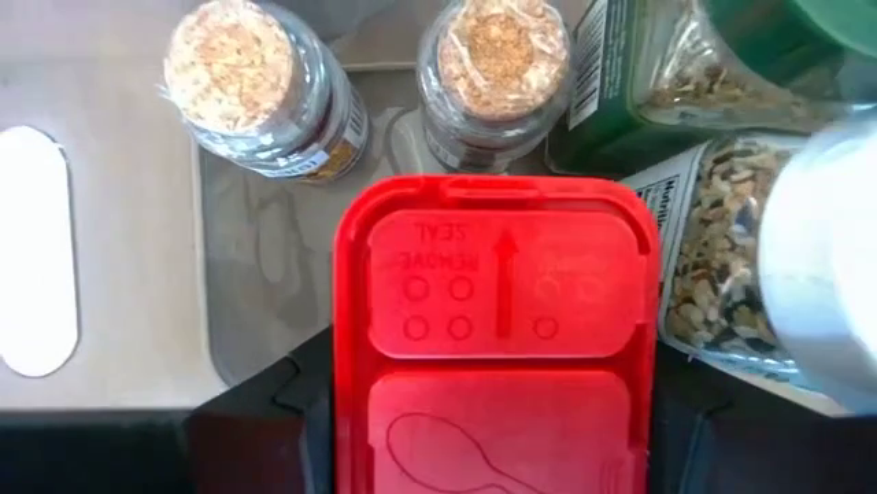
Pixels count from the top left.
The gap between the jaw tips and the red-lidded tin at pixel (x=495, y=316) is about 45 mm.
